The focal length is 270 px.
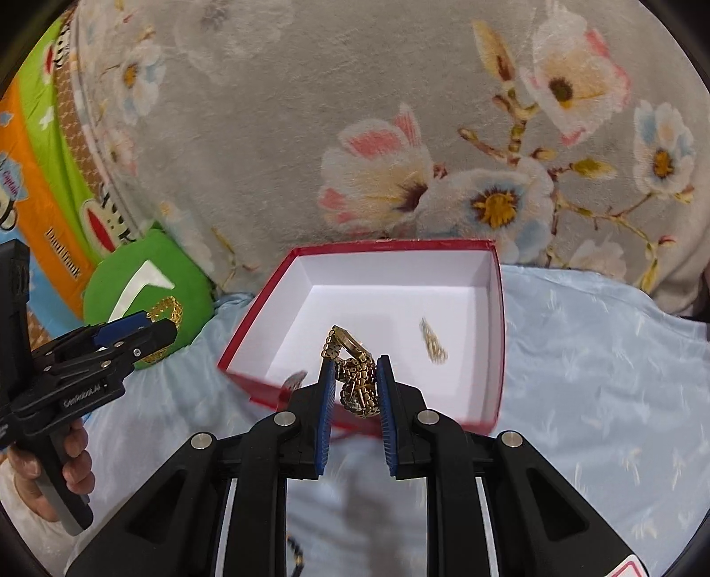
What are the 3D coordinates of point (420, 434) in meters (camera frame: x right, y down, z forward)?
(0.019, 0.040, 0.073)

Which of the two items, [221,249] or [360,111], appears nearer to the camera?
[360,111]

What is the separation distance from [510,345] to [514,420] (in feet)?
0.35

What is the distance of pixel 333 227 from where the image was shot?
1.415 feet

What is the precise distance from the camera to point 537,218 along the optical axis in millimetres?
324

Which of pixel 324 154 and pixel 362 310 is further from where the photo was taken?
pixel 362 310

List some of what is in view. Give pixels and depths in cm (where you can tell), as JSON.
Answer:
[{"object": "light blue palm-print sheet", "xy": [598, 355]}, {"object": "red box", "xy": [249, 329], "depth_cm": 36.9}, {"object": "bunched gold link bracelet", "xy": [355, 371]}]

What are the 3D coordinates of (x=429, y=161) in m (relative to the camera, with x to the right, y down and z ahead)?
(0.093, -0.174, 0.313)

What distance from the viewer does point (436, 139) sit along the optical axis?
0.29 metres

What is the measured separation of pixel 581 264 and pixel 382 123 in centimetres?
38.5

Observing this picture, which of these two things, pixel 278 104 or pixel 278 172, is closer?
pixel 278 104

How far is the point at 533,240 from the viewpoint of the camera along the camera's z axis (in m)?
0.35

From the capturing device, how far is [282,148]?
336 millimetres

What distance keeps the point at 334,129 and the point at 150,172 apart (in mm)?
382

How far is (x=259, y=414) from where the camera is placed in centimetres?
34.2

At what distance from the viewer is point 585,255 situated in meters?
0.33

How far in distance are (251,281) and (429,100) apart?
469 mm

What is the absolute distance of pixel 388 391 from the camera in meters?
0.09
